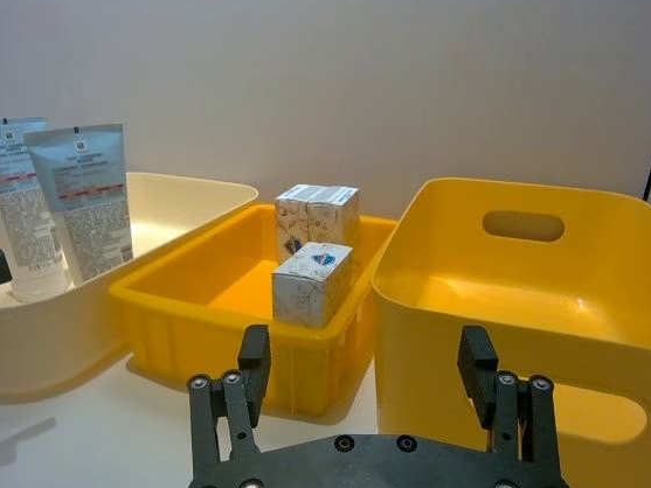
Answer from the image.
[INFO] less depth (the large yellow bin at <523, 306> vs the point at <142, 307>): the point at <142, 307>
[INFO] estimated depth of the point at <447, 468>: 11.1 cm
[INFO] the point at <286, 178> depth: 57.2 cm
